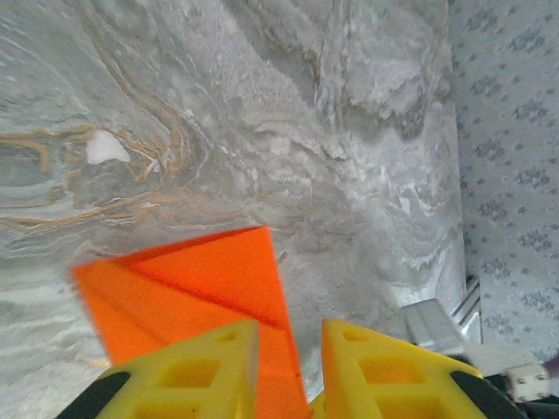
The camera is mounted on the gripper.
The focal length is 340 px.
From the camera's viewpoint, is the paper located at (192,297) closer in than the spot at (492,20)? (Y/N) Y
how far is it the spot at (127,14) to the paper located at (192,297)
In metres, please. The distance is about 0.159 metres.
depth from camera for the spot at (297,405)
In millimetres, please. Roughly 207 millimetres from the viewpoint.
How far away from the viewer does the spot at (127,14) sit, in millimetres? The spot at (127,14) sits about 188 millimetres away.
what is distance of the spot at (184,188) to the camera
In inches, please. Depth: 8.4 inches.
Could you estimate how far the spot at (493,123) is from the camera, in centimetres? 60.7 centimetres or so.
